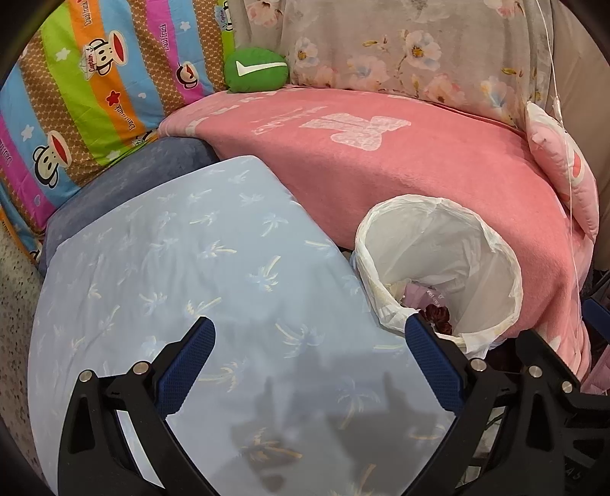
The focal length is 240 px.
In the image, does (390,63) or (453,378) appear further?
(390,63)

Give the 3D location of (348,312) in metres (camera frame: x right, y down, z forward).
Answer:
(0.041, 0.067, 0.241)

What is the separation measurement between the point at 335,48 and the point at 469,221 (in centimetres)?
99.1

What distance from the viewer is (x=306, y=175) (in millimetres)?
492

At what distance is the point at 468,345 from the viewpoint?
0.179m

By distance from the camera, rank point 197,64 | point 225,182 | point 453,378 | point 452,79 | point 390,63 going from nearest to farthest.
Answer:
1. point 453,378
2. point 225,182
3. point 452,79
4. point 390,63
5. point 197,64

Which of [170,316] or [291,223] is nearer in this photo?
[170,316]

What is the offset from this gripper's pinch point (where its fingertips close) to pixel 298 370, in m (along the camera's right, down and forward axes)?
(-0.011, 0.080, 0.071)

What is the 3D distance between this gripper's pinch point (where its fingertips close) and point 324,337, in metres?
0.109

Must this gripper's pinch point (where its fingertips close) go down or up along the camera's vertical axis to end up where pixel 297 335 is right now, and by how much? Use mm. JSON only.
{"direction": "down", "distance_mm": 52}

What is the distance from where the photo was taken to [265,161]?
1.776 ft

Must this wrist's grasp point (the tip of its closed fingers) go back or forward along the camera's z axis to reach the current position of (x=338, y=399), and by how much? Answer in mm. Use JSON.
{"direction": "forward", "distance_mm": 49}

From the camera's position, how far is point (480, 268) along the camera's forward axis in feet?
1.037

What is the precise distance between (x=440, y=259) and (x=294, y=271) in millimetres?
291

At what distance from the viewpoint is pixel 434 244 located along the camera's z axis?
1.268 feet

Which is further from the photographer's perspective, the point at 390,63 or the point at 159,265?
the point at 390,63

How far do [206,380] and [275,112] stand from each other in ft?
2.412

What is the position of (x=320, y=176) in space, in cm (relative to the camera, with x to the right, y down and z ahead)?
(2.0, -15.1, 47.2)

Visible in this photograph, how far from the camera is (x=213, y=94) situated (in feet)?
3.164

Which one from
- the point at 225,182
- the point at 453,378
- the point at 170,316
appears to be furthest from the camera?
the point at 225,182

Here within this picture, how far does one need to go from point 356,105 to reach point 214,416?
0.848 meters

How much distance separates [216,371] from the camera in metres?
0.199

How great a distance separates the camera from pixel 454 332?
355 millimetres

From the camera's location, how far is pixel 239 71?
3.050 ft

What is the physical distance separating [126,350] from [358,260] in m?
0.316

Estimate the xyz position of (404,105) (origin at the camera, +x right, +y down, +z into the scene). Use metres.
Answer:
(0.337, -0.515, 0.677)

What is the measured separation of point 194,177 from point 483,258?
23.91 inches
